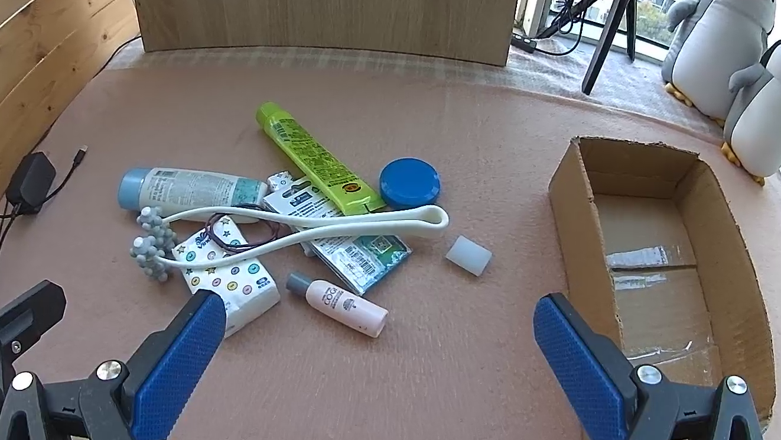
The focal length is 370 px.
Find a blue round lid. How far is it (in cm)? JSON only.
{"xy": [410, 181], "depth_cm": 29.3}
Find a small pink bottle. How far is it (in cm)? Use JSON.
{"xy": [351, 310], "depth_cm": 22.2}
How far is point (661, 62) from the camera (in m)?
0.47
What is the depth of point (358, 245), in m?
0.26
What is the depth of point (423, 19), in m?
0.40
